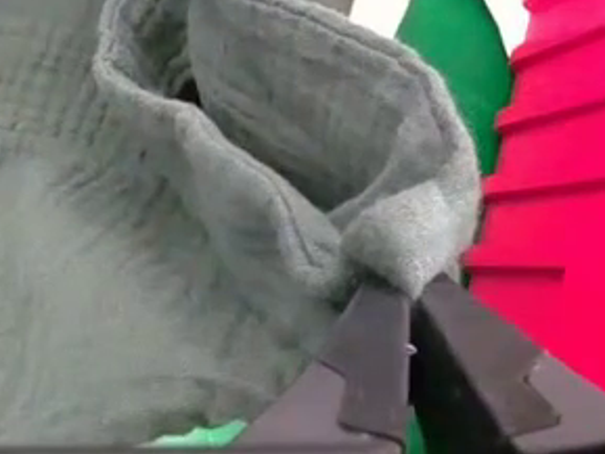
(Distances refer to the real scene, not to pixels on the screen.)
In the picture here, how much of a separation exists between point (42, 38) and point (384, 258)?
0.17 m

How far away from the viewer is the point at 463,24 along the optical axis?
0.999 ft

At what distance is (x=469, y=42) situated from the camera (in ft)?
1.00

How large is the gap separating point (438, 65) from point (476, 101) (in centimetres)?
2.5

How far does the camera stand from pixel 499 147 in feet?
1.01

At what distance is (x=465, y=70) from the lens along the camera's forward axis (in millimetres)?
305

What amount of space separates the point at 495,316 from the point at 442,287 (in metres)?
0.01

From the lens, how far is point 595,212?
0.24 metres

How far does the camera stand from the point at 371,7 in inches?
11.08

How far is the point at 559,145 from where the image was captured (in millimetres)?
265

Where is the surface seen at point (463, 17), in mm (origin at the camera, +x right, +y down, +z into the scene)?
(74, -97, 305)

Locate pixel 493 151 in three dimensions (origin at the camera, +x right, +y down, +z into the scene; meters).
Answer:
(0.089, -0.035, 0.309)

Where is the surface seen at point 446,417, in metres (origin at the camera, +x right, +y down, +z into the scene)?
(0.017, 0.022, 0.078)

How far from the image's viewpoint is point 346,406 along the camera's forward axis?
0.06 m

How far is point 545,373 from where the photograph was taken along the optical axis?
0.07 metres
